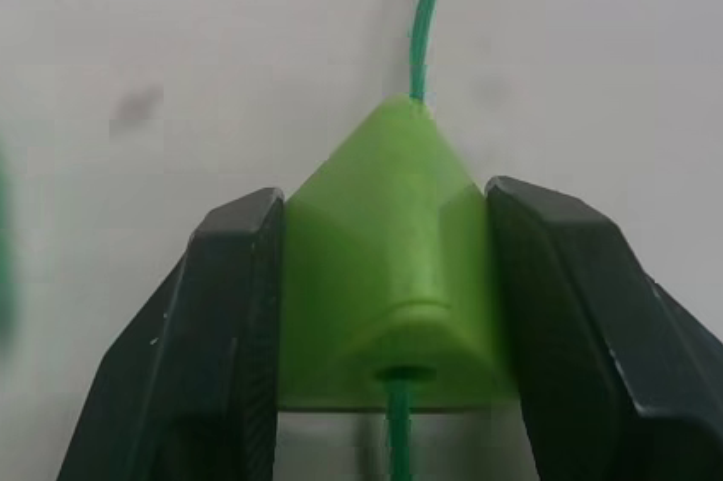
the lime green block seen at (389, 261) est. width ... 3 cm
